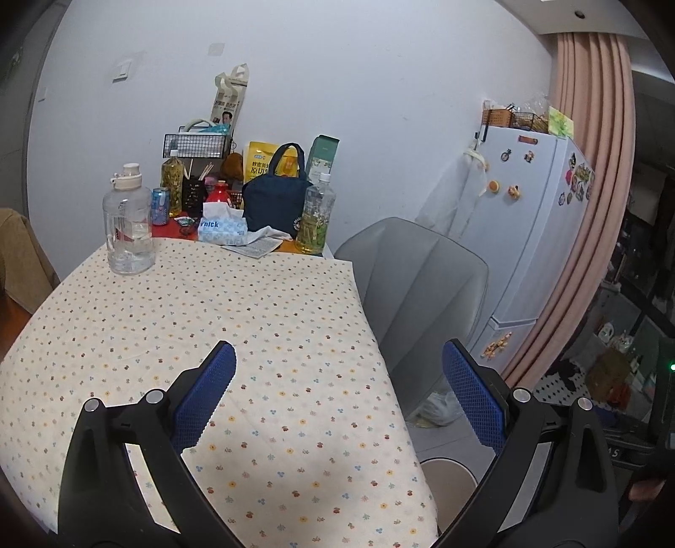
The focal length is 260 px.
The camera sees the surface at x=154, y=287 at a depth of 0.42 meters.
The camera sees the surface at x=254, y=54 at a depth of 0.75 meters.
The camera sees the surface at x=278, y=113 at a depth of 0.90 meters.
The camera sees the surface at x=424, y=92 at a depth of 0.96 meters.
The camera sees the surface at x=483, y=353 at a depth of 1.03 meters.
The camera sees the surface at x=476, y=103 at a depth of 1.01 meters.
